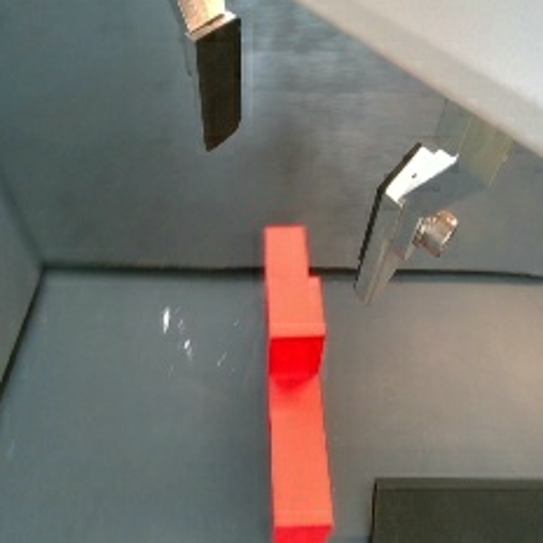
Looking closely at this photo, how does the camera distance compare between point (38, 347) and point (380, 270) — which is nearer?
point (380, 270)

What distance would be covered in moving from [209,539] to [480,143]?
0.234 meters

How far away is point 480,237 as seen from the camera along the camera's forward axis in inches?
13.24

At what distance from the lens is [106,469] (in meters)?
0.257

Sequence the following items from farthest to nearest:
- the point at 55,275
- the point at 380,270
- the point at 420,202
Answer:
1. the point at 55,275
2. the point at 380,270
3. the point at 420,202

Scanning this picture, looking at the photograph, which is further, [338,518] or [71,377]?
[71,377]

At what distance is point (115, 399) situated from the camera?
282 mm

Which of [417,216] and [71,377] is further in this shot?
[71,377]

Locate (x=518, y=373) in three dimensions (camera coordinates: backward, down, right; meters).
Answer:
(-0.299, 0.062, 0.201)

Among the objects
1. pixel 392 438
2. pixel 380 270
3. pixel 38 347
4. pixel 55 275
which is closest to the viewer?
pixel 380 270

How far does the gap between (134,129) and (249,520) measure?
0.255 m

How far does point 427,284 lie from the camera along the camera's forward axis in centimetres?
34.0

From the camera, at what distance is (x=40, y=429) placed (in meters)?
0.269

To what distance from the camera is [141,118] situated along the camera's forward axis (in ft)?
1.047

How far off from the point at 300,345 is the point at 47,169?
10.51 inches

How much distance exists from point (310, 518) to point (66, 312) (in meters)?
0.250

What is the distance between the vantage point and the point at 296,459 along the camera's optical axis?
0.198 m

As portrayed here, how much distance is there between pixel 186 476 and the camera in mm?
257

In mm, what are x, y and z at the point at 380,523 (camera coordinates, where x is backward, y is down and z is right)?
(-224, 115, 67)

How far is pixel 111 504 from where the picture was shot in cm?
24.7

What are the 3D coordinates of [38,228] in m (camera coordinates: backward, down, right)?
(-0.332, -0.030, -0.215)

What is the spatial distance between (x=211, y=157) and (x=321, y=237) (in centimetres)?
11.2

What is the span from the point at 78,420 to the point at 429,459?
261 mm
